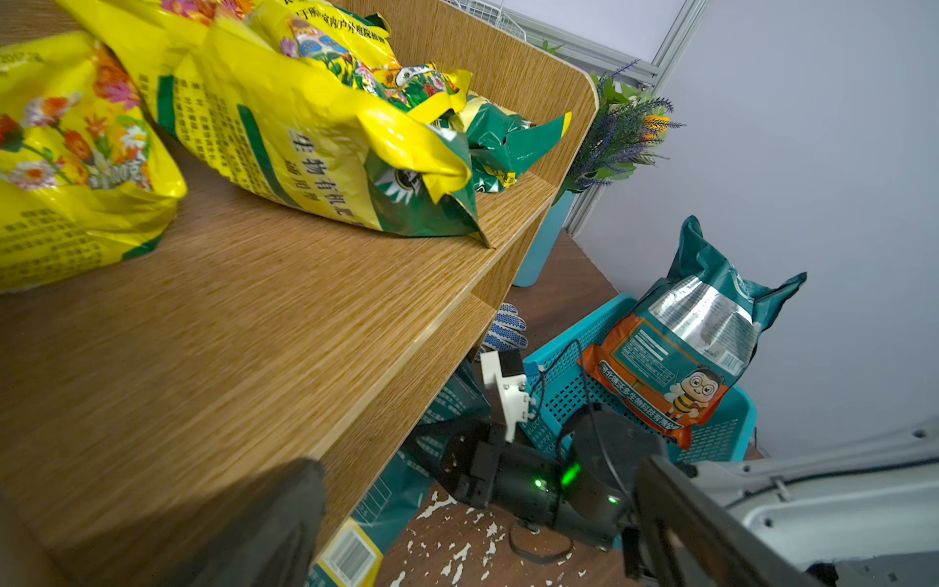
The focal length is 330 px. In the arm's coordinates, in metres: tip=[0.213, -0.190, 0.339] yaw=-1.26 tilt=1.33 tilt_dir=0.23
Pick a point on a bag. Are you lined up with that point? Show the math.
Bag: pixel (676, 353)
Going straight down, the gripper lands at: (472, 476)
Gap right in the image ≈ 0.340 m
Gap up in the image ≈ 0.242 m
Image right, in the arm's axes = (cos(yaw), sin(yaw)) = (cos(-1.26), sin(-1.26)) = (0.306, -0.952)
Image up, in the arm's axes = (-sin(yaw), cos(yaw)) = (0.952, 0.306)
Move = gap right * image right + gap up * image up = 0.340 * (0.306, -0.952) + 0.242 * (0.952, 0.306) = (0.334, -0.250) m
Target = tip + move = (0.213, -0.190) + (0.334, -0.250) = (0.547, -0.440) m
Length of the move = sqrt(0.334^2 + (-0.250)^2) = 0.417 m
Lined up (within 0.02 m)? 0.417 >= 0.02, so no
